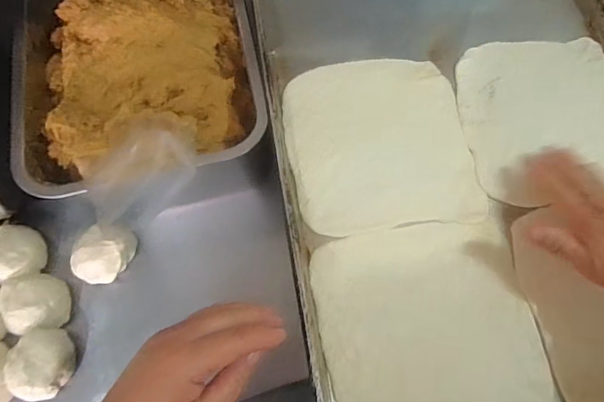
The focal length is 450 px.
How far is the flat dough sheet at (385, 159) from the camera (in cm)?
46.4
